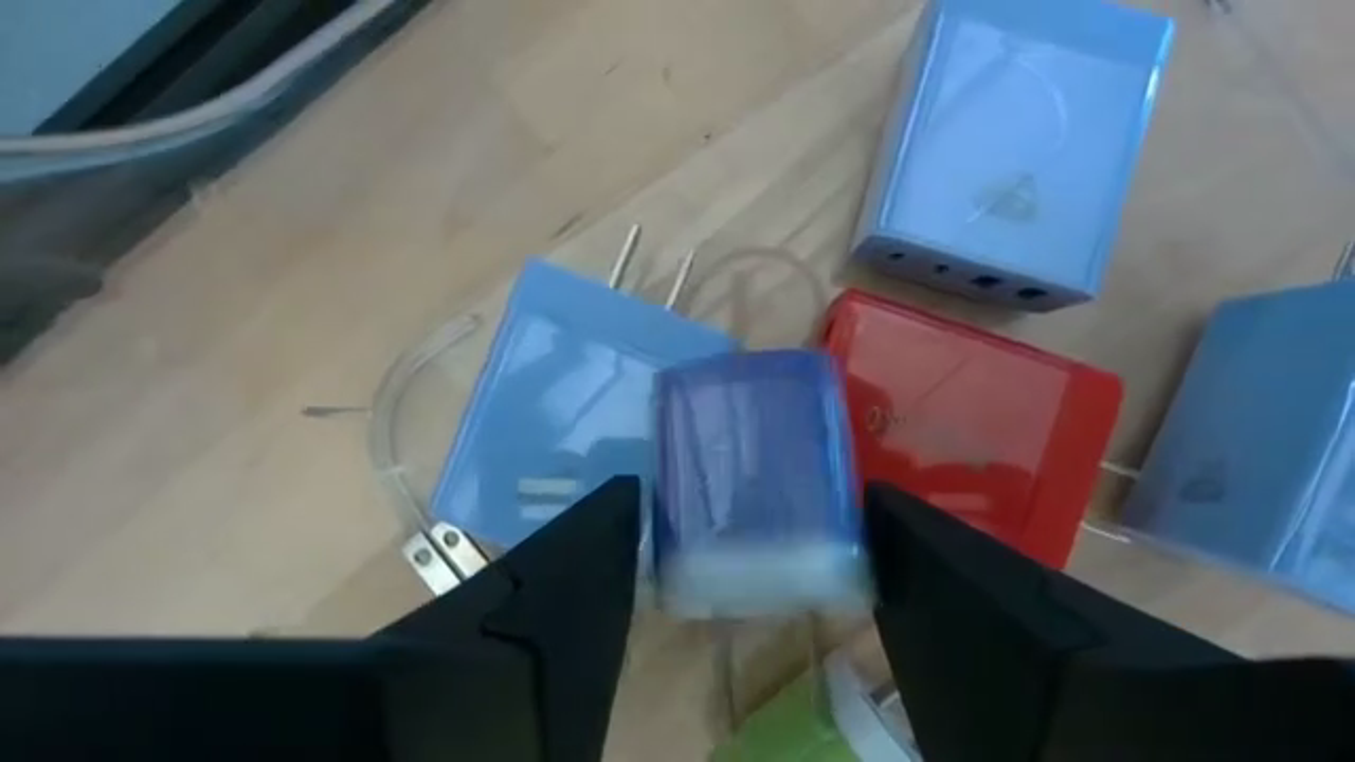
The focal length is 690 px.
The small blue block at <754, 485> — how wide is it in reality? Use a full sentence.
Edge to edge, the small blue block at <754, 485> spans 3.0 centimetres.
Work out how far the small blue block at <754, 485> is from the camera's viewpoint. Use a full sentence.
In camera coordinates, the small blue block at <754, 485> has a depth of 9.8 centimetres.
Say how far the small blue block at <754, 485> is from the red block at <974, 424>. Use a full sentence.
distance from the small blue block at <754, 485> to the red block at <974, 424> is roughly 5.5 centimetres
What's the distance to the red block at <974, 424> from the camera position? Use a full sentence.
In this image, the depth of the red block at <974, 424> is roughly 12.9 centimetres.
